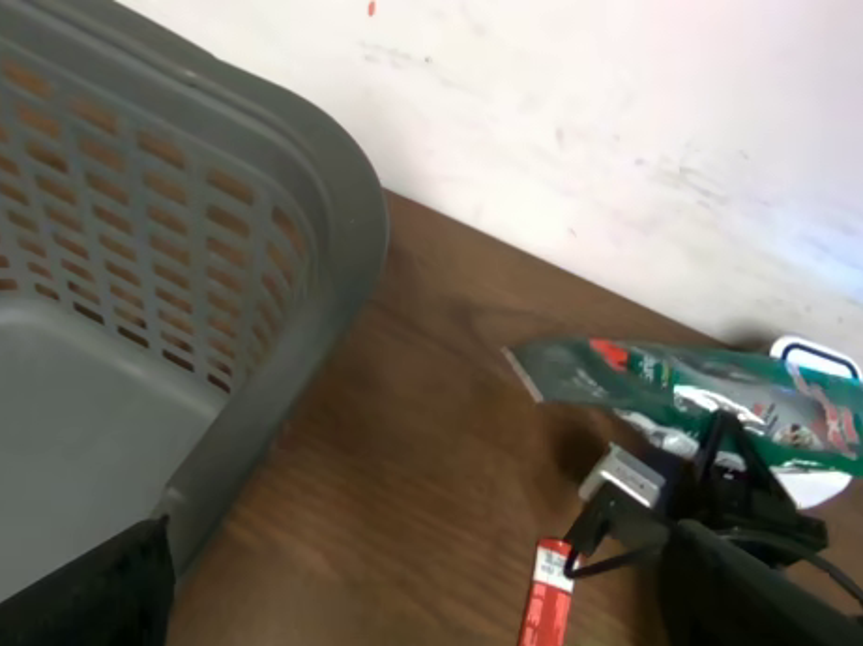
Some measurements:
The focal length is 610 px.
fingers to the basket @ (100, 221) forward along the tool axis (inches)	10.1
TCP lateral offset to the packet @ (824, 424) (inches; positive means right)	11.2
the packet @ (824, 424) camera range (inches)	16.5
the basket @ (100, 221) sideways distance from gripper (inches; count right as positive)	-6.9
